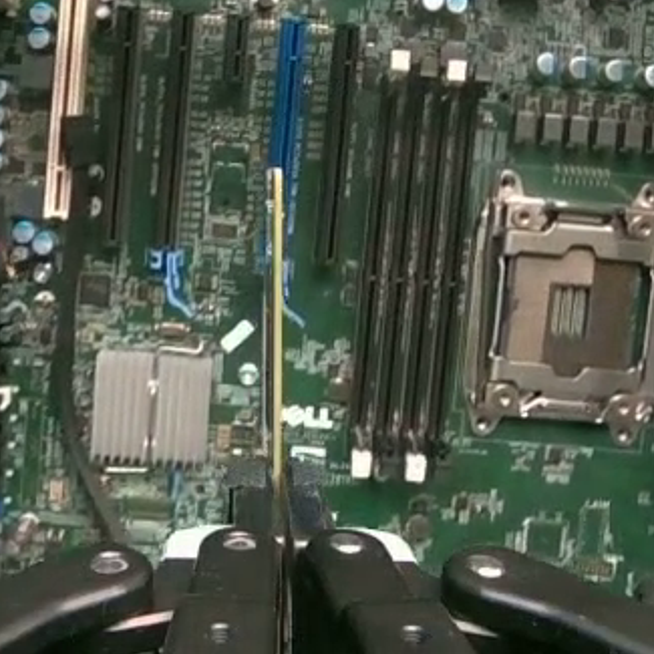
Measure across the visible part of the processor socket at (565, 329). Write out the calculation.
True size ≈ 8.4 cm
Endpoints: (558, 420), (577, 203)
Size in the image = √((577 - 558)² + (420 - 203)²) = 218 px
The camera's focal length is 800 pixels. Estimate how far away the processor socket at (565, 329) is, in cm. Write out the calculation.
Depth = focal length × true size / size in the image = 800 × 8.4 / 218 = 30.8 cm
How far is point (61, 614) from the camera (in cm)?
9.0
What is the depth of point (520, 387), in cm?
30.4
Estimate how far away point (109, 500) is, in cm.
30.9
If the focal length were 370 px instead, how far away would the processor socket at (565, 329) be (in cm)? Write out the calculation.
Depth = focal length × true size / size in the image = 370 × 8.4 / 218 = 14.3 cm
